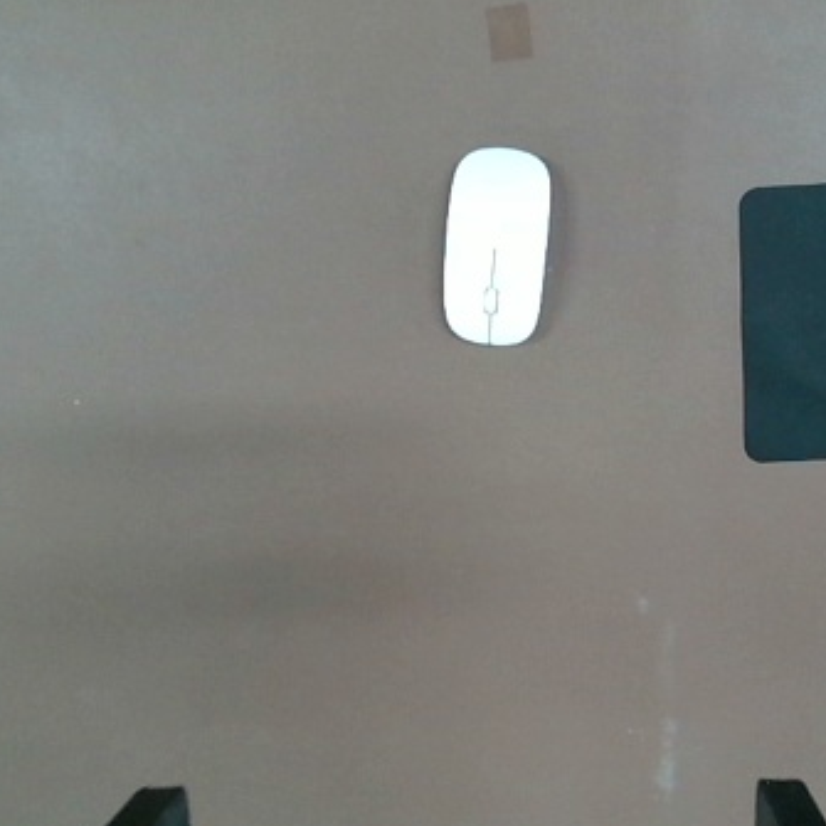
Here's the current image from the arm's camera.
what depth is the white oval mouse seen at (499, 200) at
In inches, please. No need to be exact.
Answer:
22
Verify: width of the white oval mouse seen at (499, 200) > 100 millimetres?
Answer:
No.
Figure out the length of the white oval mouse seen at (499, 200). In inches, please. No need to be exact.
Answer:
4
